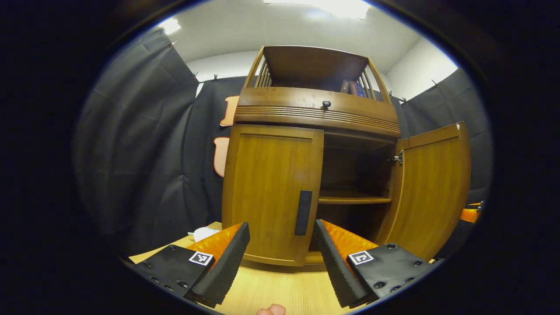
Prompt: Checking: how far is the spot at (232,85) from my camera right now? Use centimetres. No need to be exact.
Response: ~102 cm

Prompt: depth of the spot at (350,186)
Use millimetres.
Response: ~668 mm

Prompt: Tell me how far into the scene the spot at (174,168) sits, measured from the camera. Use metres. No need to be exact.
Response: ~0.80 m

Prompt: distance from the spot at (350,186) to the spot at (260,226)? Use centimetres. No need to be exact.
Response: ~53 cm

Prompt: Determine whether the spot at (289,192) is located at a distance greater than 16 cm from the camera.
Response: yes

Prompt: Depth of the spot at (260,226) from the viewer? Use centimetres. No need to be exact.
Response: ~38 cm

